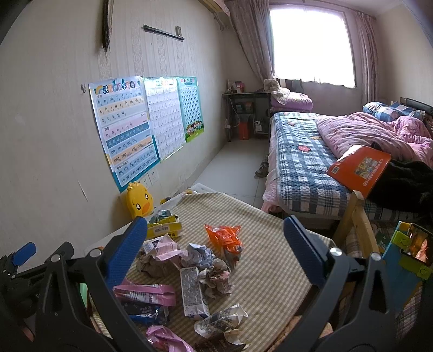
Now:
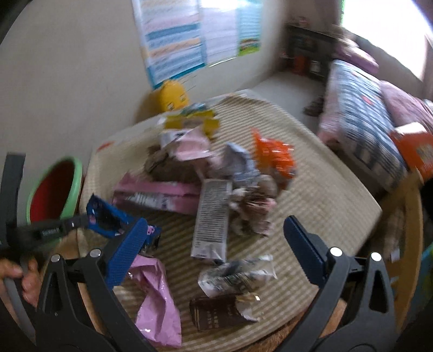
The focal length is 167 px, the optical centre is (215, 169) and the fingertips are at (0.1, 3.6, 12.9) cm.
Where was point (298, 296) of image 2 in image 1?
[271, 323]
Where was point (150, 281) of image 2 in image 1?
[165, 336]
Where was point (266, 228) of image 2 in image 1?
[229, 289]
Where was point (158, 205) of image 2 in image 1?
[146, 300]
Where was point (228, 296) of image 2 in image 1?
[218, 334]
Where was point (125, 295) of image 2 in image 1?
out of view
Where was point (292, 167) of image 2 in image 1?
[238, 245]
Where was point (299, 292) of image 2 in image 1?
[272, 321]
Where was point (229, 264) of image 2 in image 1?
[211, 315]
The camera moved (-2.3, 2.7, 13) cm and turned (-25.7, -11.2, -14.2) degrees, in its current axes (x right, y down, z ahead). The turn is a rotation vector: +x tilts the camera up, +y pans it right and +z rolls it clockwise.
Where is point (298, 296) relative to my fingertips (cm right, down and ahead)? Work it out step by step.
In image 1: (271, 323)
Lens distortion: too large to triangulate
Depth by eye ~ 16.1 cm
Right of the camera ~ 11.6 cm
Down from the camera ~ 17.7 cm
From the fingertips = (right, down, depth) - fingertips = (11.6, 17.7, 16.1) - (0.1, 3.6, 12.9) = (11.5, 14.1, 3.2) cm
Between the fingers? no
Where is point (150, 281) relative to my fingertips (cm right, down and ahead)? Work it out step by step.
In image 1: (165, 336)
Lens distortion: too large to triangulate
Depth by eye ~ 17.2 cm
Right of the camera ~ -8.6 cm
Down from the camera ~ 14.8 cm
From the fingertips = (right, down, depth) - fingertips = (-8.6, 14.8, 17.2) - (0.1, 3.6, 12.9) = (-8.7, 11.2, 4.3) cm
Between the fingers? no
